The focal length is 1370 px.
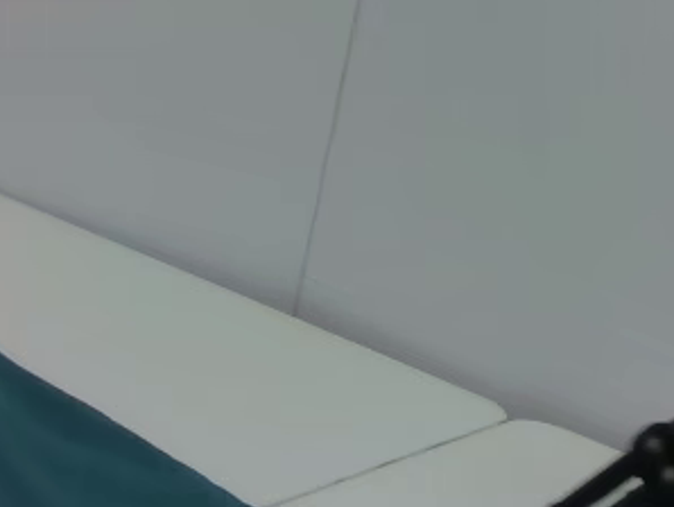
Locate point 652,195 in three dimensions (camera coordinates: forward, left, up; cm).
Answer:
(87.6, -19.7, 3.6)

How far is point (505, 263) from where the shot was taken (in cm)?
93.2

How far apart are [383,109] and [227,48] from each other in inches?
5.69

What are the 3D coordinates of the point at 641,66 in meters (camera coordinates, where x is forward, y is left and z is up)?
(0.874, -0.190, 0.117)

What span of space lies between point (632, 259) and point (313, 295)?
24.3 centimetres

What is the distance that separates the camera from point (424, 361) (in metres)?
0.968

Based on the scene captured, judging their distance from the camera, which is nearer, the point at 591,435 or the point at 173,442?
the point at 173,442

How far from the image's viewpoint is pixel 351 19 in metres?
0.984

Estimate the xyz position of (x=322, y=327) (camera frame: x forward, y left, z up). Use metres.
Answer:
(1.010, 0.011, -0.054)

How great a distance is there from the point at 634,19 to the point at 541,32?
0.062 m

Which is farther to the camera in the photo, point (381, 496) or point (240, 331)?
point (240, 331)

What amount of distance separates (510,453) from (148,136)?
0.419m

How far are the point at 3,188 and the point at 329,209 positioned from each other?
324 millimetres

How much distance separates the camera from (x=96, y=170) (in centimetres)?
111.5

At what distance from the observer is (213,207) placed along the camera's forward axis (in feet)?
3.469

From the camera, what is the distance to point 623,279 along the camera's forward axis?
0.889m

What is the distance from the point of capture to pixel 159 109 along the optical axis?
3.538 ft

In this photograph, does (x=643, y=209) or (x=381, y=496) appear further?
(x=643, y=209)

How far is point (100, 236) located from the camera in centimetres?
111.2

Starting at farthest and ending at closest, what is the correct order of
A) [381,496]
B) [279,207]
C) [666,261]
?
[279,207] > [666,261] > [381,496]

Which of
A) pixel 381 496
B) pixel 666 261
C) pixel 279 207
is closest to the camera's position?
pixel 381 496

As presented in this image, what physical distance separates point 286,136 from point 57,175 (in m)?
0.229

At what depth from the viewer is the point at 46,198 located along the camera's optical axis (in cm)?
114.3
